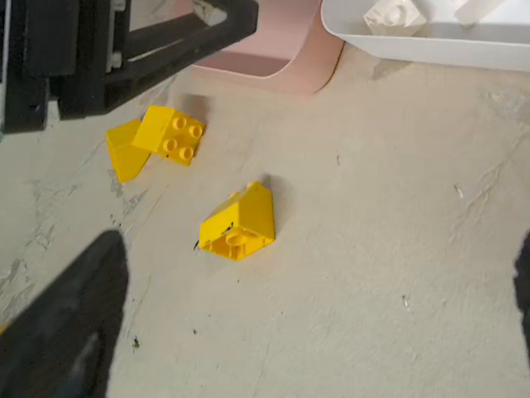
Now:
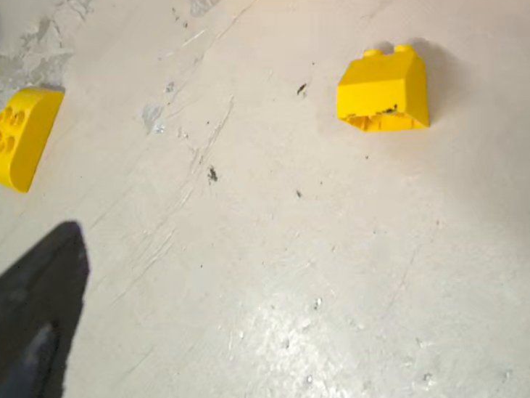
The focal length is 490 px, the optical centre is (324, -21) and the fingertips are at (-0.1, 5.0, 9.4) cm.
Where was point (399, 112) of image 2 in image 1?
[244, 231]
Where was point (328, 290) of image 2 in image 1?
out of view
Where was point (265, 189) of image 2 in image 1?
[171, 338]
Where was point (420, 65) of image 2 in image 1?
[264, 192]
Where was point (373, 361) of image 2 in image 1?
out of view
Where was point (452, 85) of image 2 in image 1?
[287, 202]
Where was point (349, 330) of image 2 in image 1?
out of view
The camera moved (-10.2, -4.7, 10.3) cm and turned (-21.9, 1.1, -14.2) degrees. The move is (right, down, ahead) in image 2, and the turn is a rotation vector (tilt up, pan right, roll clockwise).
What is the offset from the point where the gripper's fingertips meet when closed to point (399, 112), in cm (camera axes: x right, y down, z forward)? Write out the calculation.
Same point in image 1: (244, 231)
Lens distortion: small
Without the rotation = (244, 231) rotated by (21.9, -1.1, 14.2) degrees = (211, 2)
Disparity in x = 211 - 399 = -188 px
Pixels from centre = 211 - 324 = -113 px
Depth = (focal length × move right - pixels from centre × move ahead) / disparity = (490 × (-10.2) - (-113) × 10.3) / (-188) = (-4998 - (-1163.9)) / (-188) = -3834.1 / (-188) = 20.4 cm
Right of the camera ≈ 3.1 cm
Down from the camera ≈ 5.2 cm
Offset = (right, down, depth) - fingertips = (3.1, 5.2, 20.4) - (-0.1, 5.0, 9.4) = (3.2, 0.2, 11.0) cm
Would the fingertips close on that exact spot? no
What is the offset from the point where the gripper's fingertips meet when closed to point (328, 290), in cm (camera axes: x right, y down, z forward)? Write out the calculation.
Same point in image 1: out of view, so can't triangulate
Depth by eye ≈ 21.2 cm
Right of the camera ≈ 0.2 cm
Down from the camera ≈ 12.6 cm
Offset = (right, down, depth) - fingertips = (0.2, 12.6, 21.2) - (-0.1, 5.0, 9.4) = (0.3, 7.6, 11.8) cm
Would the fingertips close on that exact spot? no
